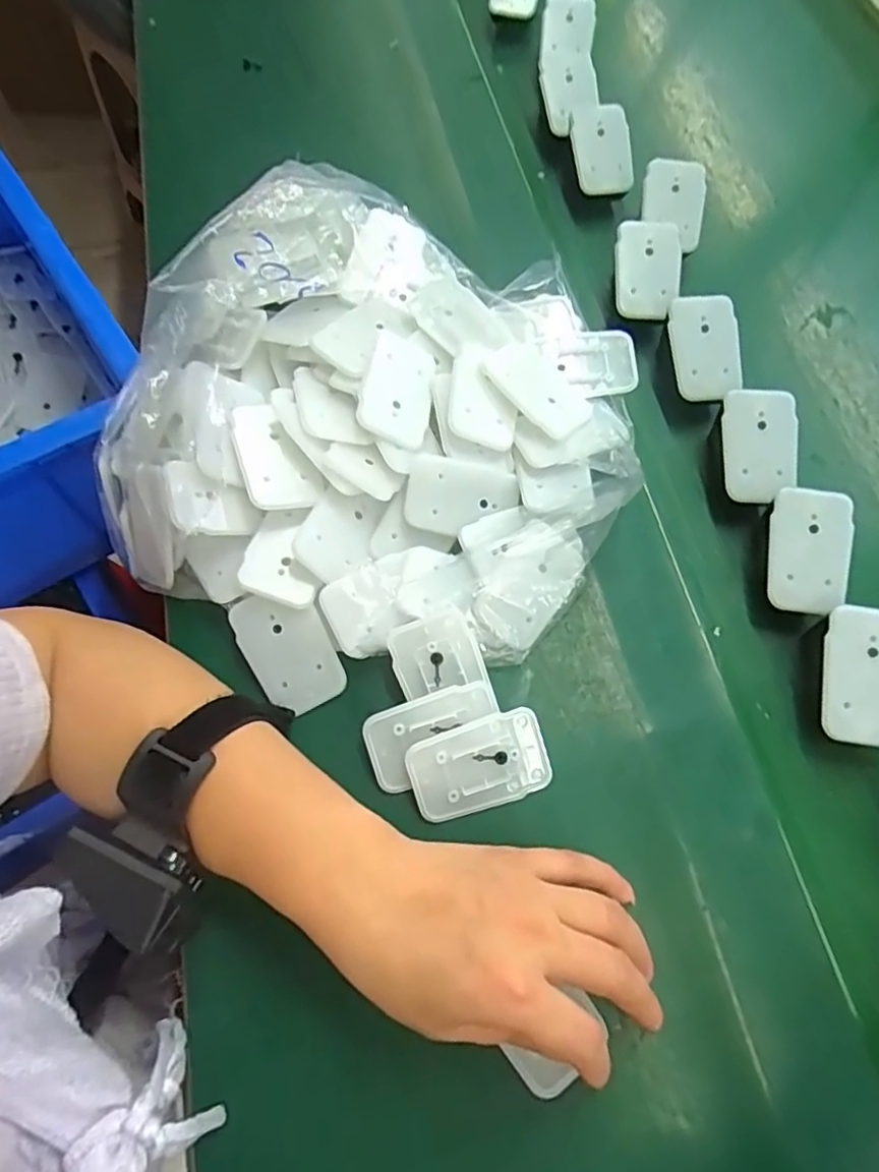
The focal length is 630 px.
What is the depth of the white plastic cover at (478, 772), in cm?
32.1
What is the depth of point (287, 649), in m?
0.341
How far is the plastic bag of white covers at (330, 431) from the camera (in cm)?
36.7
